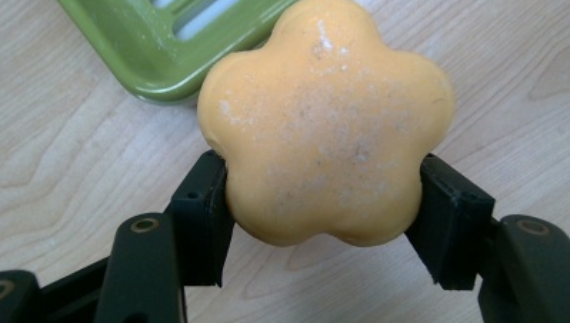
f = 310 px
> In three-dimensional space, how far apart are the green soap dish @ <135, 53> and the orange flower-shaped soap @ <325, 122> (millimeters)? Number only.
95
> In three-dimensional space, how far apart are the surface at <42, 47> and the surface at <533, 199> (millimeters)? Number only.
252
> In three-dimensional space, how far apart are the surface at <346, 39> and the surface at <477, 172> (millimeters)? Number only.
118
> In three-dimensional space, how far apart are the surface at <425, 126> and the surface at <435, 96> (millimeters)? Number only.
8
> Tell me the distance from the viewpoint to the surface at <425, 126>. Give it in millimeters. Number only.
76
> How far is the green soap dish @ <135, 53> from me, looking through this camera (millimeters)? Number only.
127
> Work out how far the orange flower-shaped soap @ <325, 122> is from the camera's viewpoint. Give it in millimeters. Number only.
74
